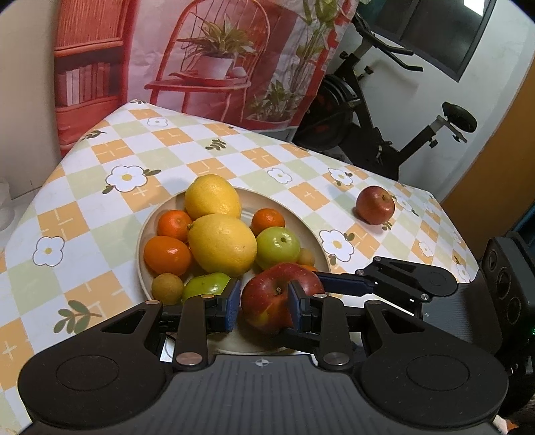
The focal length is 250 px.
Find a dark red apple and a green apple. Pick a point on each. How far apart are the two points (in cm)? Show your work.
Dark red apple: at (264, 296), depth ≈ 16.3 cm
Green apple: at (279, 245), depth ≈ 23.1 cm
Difference in the image plane ≈ 3.3 cm
Depth difference = 23.1 - 16.3 = 6.8 cm
Total distance = sqrt(difference in the image plane^2 + depth difference^2) = sqrt(3.3^2 + 6.8^2) = 7.6 cm
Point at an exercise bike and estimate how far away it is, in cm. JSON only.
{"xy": [327, 125], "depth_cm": 134.9}
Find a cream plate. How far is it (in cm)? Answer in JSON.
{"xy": [244, 340], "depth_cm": 19.1}
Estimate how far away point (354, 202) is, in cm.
42.8
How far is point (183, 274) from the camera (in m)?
0.217
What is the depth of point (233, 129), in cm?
47.3
